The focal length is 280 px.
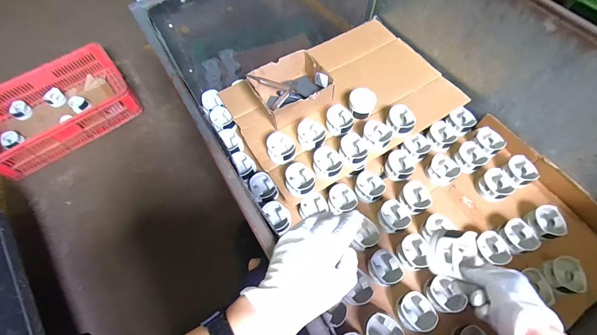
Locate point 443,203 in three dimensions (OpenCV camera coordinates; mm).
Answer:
(394, 99, 776)

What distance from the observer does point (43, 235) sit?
113.1 centimetres

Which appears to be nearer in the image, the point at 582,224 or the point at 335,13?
the point at 582,224

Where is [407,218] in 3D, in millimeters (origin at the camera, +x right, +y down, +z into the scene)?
(269, 127, 703)

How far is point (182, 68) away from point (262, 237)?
0.62 m

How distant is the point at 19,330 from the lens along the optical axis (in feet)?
2.25

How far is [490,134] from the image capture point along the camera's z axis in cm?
80.9

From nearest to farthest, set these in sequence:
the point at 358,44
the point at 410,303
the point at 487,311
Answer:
the point at 487,311 < the point at 410,303 < the point at 358,44

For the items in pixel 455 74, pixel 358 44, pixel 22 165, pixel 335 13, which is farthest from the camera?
pixel 335 13

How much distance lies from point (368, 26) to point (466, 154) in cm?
54.2

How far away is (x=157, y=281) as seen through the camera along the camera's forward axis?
1.02 m

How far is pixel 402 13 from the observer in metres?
0.92

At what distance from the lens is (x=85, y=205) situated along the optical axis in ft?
3.61

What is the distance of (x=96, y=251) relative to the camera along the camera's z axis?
3.350ft

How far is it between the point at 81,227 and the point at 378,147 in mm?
1108

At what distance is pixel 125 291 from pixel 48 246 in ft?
1.37

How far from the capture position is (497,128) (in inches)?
32.41

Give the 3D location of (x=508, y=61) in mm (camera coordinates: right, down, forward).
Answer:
(535, -271, 724)

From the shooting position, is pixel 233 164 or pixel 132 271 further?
pixel 132 271

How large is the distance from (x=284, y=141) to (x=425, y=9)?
0.59m

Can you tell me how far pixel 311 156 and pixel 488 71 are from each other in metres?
0.54

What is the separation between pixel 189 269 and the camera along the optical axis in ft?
3.56

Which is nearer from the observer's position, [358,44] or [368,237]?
[368,237]
